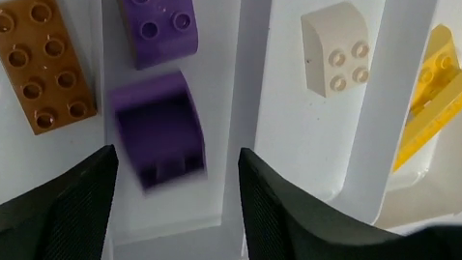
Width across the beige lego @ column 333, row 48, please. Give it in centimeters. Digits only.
3.7

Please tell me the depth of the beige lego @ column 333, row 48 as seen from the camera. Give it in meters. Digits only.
0.214

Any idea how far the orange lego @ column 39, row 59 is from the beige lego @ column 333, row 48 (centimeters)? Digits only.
15.6

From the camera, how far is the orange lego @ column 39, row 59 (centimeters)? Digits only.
17.2

